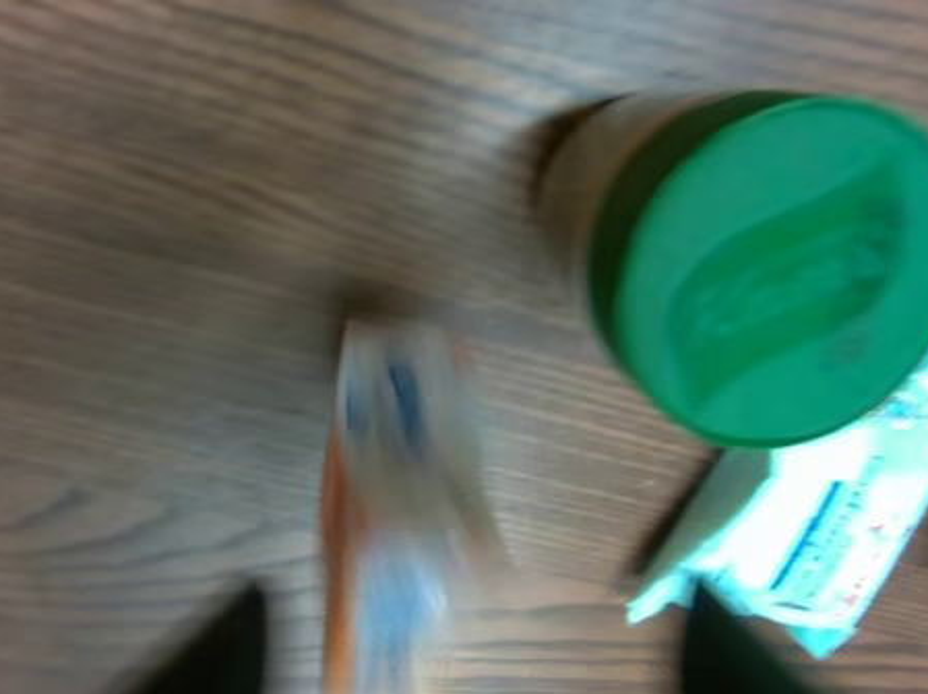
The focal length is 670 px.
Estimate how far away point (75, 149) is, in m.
0.181
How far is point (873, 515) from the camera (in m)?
0.208
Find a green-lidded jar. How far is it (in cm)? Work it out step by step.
Location: (755, 213)
Opposite edges: (755, 91), (755, 447)
Size in the image = 447 - 91 = 356 px
Physical size ≈ 6.5 cm
Distance = focal length * physical size / size in the image = 670 * 6.5 / 356 = 12.2 cm
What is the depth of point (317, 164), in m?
0.186
